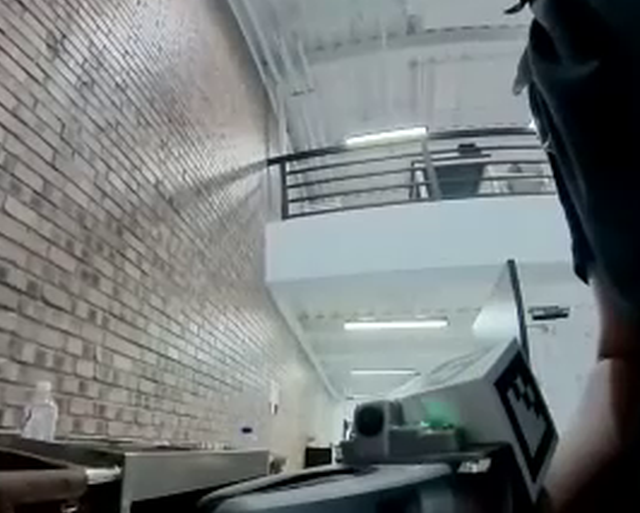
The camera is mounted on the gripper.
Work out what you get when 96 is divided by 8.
96 divided by 8 is 12.
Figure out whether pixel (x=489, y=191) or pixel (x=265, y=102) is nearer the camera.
The nearer one is pixel (x=489, y=191).
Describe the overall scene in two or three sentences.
This is a low, upward-looking view of a tall indoor space with a brick wall on the left and a white balcony with a dark railing. In the foreground there is a device with a green glow next to a white panel bearing a black-and-white square marker. Part of a person in dark clothing is visible on the right, and bright ceiling lights are on.
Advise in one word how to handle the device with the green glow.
Gently
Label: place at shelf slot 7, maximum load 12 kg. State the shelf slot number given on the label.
Shelf slot 7
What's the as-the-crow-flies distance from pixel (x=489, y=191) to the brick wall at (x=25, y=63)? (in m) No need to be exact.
3.7 m
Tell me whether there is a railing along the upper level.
Yes, a dark railing runs along the upper level.
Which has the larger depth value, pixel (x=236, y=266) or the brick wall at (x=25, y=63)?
Farther: pixel (x=236, y=266)
